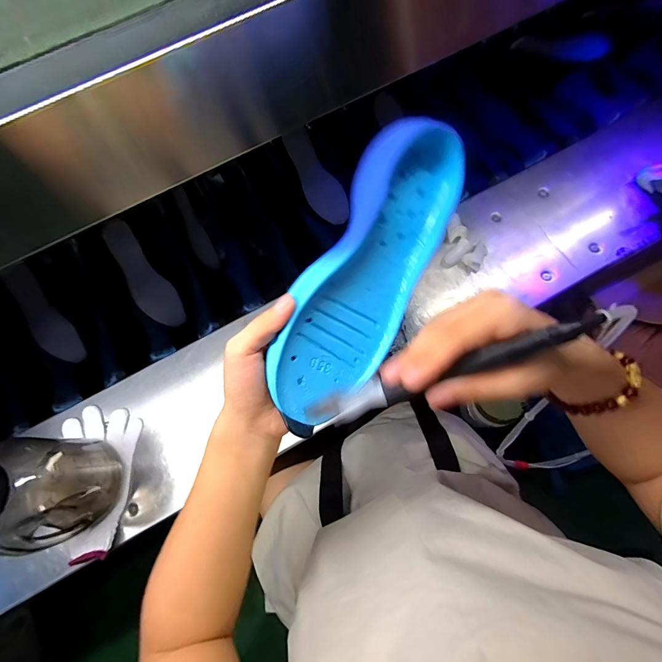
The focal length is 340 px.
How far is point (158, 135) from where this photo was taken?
60.2 centimetres

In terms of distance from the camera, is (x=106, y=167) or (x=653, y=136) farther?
(x=653, y=136)

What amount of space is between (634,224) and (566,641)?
2.421 feet

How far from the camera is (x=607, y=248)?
2.029 feet

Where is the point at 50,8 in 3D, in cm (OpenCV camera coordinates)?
(-20.0, -23.0, 24.5)

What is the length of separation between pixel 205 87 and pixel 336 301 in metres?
0.570

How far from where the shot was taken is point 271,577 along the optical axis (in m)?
0.484

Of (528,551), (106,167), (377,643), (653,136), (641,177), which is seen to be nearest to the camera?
(377,643)

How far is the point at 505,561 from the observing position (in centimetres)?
21.1

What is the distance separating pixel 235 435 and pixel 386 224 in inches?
7.64

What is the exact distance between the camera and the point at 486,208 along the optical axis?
65.5 cm

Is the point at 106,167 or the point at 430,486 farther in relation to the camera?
the point at 106,167

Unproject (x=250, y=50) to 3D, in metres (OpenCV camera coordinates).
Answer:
(-0.136, -0.476, 0.583)

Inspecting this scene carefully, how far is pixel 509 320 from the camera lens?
7.61 inches

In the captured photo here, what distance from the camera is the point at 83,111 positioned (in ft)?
1.719

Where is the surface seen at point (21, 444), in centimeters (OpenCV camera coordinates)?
(-39.4, 14.4, 43.6)

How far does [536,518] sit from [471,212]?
0.514 metres

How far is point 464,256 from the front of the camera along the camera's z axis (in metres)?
0.611

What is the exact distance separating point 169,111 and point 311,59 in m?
0.261

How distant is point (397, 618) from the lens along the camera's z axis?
195 millimetres

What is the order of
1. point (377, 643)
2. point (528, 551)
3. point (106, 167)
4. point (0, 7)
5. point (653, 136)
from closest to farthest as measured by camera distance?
point (377, 643)
point (528, 551)
point (0, 7)
point (106, 167)
point (653, 136)

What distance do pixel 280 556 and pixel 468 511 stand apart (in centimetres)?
33.1

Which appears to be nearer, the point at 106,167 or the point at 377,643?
the point at 377,643
